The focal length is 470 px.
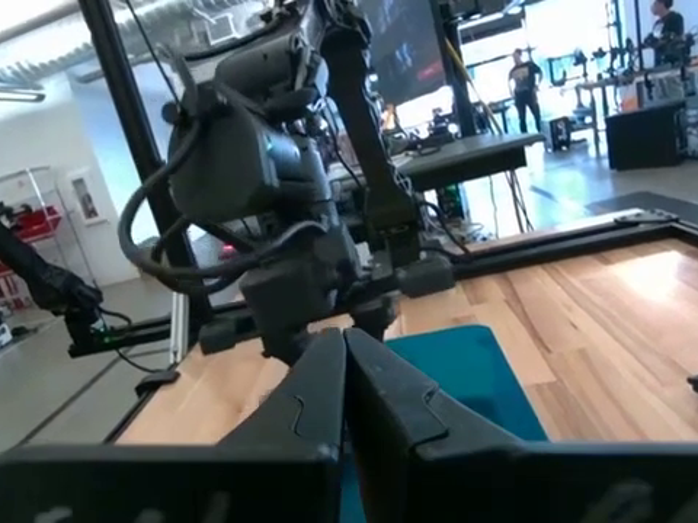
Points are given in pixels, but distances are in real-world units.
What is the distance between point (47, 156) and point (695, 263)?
5.51 meters

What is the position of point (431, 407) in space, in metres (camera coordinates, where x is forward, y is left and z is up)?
(0.070, -0.012, -0.021)

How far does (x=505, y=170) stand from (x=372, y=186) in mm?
557

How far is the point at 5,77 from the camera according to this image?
4415mm

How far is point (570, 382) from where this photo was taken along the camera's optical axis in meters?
0.44

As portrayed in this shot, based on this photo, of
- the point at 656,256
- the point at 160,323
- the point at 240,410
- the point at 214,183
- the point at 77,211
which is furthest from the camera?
the point at 77,211

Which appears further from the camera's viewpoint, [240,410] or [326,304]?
[240,410]

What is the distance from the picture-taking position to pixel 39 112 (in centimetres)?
458.3

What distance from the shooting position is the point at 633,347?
46.9 centimetres

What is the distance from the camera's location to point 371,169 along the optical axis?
64.2 cm

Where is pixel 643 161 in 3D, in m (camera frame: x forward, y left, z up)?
(4.597, -2.678, 0.912)

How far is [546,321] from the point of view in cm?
55.7

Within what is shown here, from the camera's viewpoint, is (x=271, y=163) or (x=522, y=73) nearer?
(x=271, y=163)

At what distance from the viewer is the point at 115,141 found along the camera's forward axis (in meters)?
4.80

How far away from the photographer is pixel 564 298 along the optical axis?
60.4 cm

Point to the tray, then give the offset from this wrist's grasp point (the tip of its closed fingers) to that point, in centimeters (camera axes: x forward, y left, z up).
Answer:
[479,369], offset (32.7, -11.6, -7.8)

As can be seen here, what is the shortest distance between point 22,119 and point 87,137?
0.67 meters

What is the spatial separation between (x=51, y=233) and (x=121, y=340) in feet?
15.76
